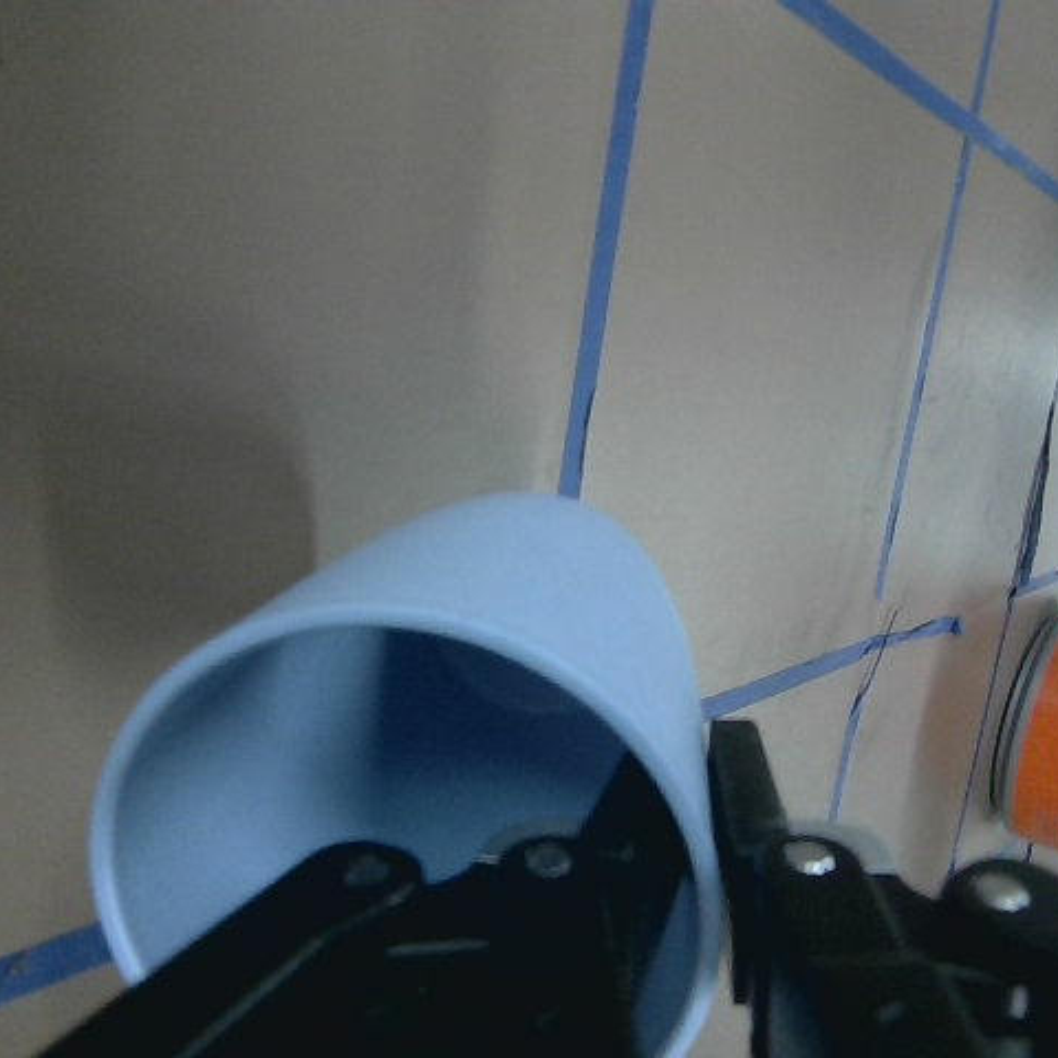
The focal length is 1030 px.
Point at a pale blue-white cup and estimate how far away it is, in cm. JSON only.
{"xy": [450, 688], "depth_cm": 23.9}
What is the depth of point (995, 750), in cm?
73.5
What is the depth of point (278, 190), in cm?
19.4
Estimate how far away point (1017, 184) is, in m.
0.50
